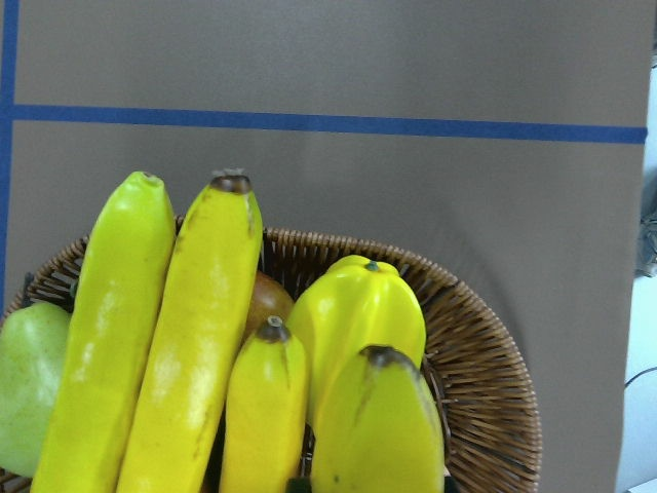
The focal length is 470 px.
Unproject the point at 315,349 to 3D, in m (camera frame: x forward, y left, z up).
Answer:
(0.215, 0.006, -0.048)

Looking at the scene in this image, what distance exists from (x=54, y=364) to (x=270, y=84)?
0.652 ft

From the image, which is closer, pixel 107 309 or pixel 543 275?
pixel 107 309

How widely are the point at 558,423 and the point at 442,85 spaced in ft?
0.727

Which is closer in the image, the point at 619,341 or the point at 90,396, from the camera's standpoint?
the point at 90,396

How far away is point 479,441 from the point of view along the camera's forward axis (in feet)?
0.903

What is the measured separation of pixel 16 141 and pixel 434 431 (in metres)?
0.318

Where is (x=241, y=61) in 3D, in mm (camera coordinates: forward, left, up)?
(298, 55, 115)

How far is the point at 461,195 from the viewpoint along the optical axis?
29.2 centimetres

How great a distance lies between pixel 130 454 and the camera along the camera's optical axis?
20.5 centimetres

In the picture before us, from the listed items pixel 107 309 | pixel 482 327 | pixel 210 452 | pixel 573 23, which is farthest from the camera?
pixel 573 23

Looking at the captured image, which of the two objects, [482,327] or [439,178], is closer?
[482,327]

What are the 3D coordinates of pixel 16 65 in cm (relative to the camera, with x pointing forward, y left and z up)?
(30.6, 20.2, 11.7)

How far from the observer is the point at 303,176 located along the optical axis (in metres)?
0.298

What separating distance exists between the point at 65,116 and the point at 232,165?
0.374 feet

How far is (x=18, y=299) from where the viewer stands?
10.42 inches

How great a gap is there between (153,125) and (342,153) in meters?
0.122

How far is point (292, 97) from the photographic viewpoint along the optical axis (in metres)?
0.297

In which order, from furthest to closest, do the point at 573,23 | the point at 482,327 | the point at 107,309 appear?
the point at 573,23, the point at 482,327, the point at 107,309

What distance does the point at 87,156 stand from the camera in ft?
1.000

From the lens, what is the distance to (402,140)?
0.963 ft

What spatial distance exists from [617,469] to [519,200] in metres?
0.179

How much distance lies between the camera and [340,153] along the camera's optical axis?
296mm
